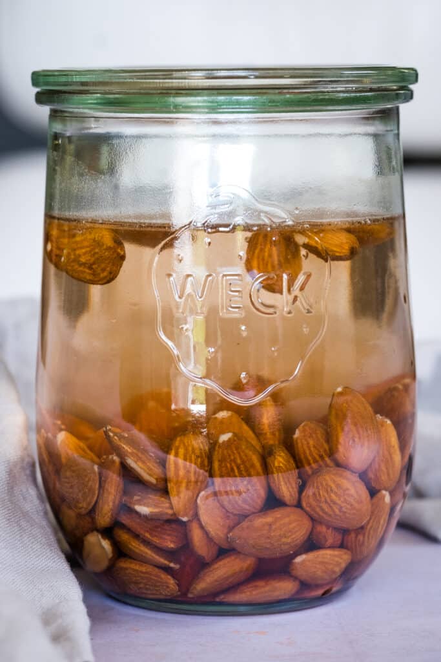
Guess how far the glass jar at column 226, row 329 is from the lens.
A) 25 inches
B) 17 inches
B) 17 inches
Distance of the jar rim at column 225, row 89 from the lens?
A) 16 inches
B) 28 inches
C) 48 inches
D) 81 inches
A) 16 inches
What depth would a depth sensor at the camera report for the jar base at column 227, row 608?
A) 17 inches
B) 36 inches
A) 17 inches
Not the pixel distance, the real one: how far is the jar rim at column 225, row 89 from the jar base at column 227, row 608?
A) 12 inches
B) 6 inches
B) 6 inches
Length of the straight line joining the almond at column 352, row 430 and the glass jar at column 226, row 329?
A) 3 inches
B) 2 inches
B) 2 inches
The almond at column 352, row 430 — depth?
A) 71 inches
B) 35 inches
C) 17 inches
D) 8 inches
C) 17 inches
